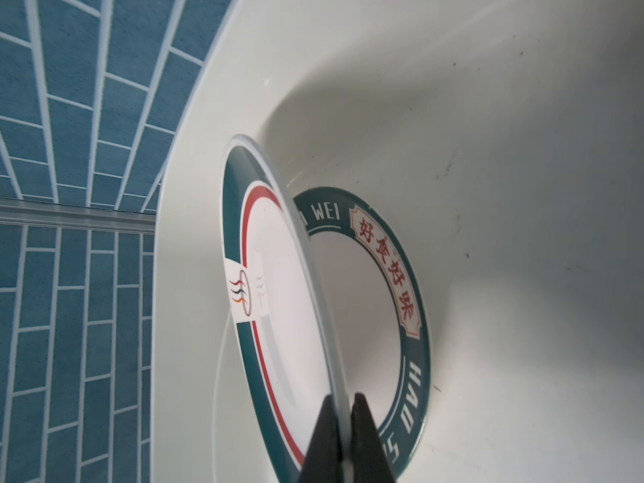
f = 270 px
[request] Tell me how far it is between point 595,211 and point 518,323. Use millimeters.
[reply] 47 mm
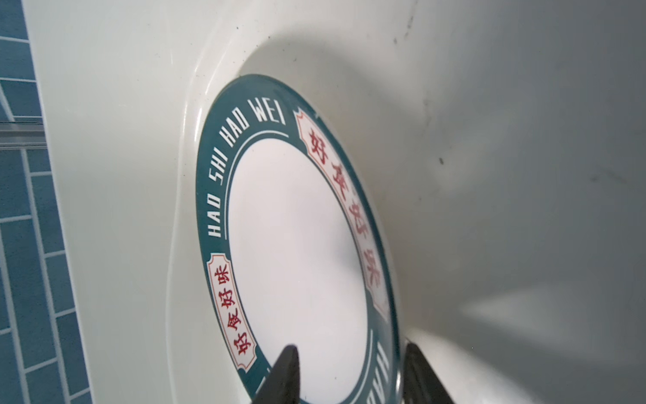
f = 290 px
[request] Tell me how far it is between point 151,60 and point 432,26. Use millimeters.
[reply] 166 mm
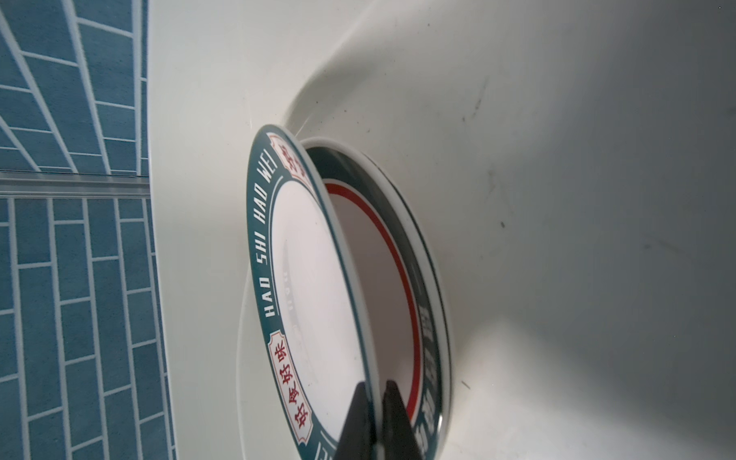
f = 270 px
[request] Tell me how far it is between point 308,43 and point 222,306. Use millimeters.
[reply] 196 mm
